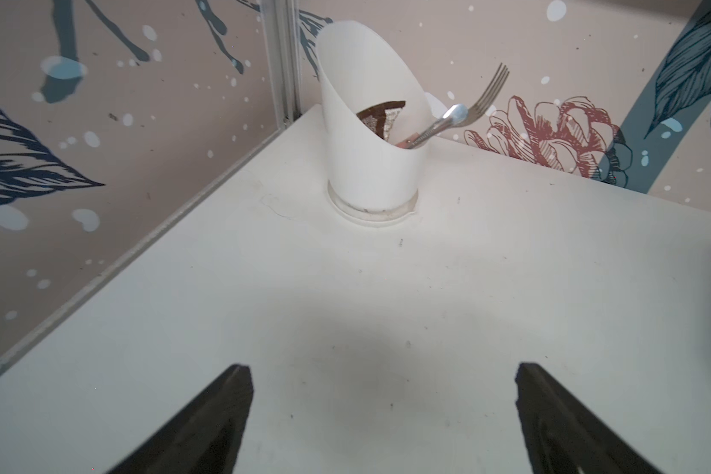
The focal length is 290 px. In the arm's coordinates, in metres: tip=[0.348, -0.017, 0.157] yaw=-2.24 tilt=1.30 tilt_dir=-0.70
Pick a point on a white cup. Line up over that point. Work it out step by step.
White cup: pixel (374, 171)
Spot straight below the gripper: (358, 463)
Offset right in the picture: about -0.004 m
Offset up in the picture: about 0.201 m
Picture right, in the arm's axes = (cos(yaw), sin(yaw)) = (cos(-2.24), sin(-2.24)) = (-0.620, -0.784)
Picture up, in the arm's axes = (-sin(yaw), cos(yaw)) = (0.784, -0.620)
Move = offset right * picture right + offset up * picture up = -0.004 * (-0.620, -0.784) + 0.201 * (0.784, -0.620) = (0.160, -0.121) m
New position = tip + move = (0.348, -0.017) + (0.160, -0.121) = (0.508, -0.138) m
Length of the move = sqrt(0.160^2 + (-0.121)^2) = 0.201 m
Lined up before the move (within 0.02 m)? 0.201 >= 0.02, so no
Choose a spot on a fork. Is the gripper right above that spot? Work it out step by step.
Fork: pixel (459, 116)
Spot straight below the gripper: (358, 463)
Offset right in the picture: about 0.077 m
Offset up in the picture: about 0.238 m
Picture right, in the arm's axes = (cos(yaw), sin(yaw)) = (cos(-2.24), sin(-2.24)) = (-0.620, -0.784)
Picture up, in the arm's axes = (-sin(yaw), cos(yaw)) = (0.784, -0.620)
Move = offset right * picture right + offset up * picture up = 0.077 * (-0.620, -0.784) + 0.238 * (0.784, -0.620) = (0.139, -0.208) m
New position = tip + move = (0.348, -0.017) + (0.139, -0.208) = (0.487, -0.225) m
Length of the move = sqrt(0.139^2 + (-0.208)^2) = 0.250 m
Lined up (within 0.02 m)? 0.250 >= 0.02, so no
